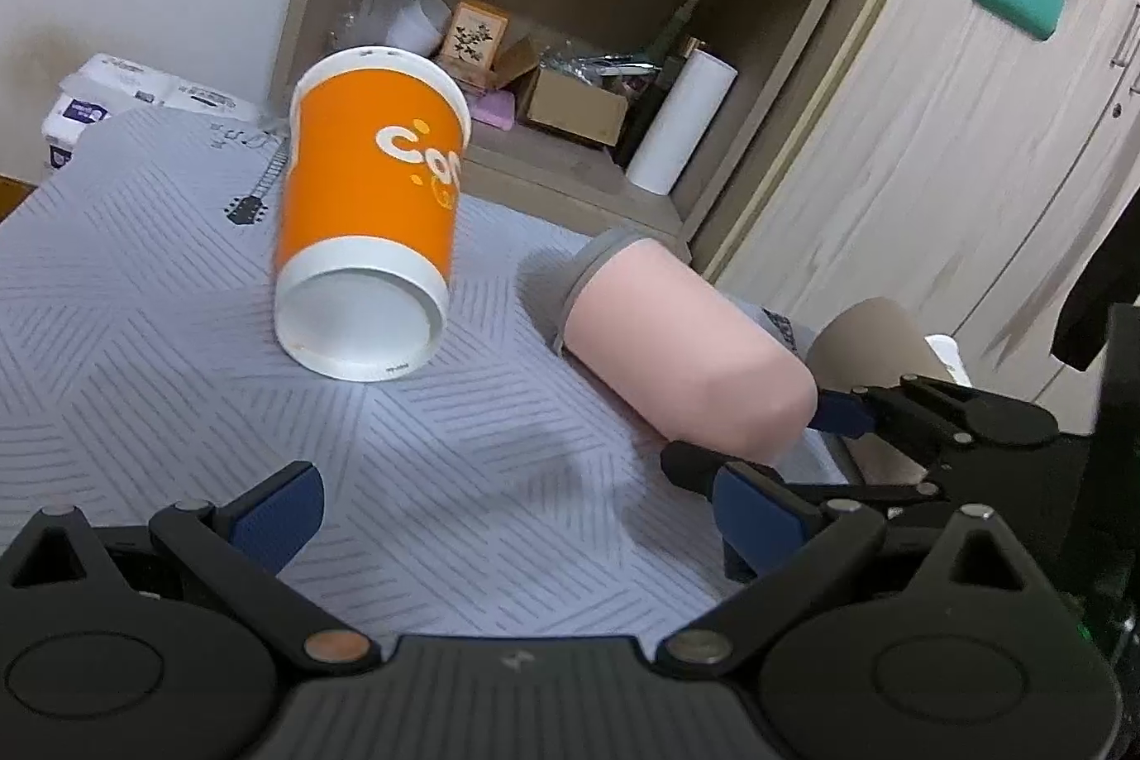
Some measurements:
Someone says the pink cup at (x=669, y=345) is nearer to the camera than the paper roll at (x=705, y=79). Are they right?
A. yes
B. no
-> A.
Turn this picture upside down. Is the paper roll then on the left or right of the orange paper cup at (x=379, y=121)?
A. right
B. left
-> B.
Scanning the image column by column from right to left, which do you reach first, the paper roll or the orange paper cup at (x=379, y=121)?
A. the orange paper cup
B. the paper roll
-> B.
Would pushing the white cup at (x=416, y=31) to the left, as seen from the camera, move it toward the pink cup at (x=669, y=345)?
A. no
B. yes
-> A.
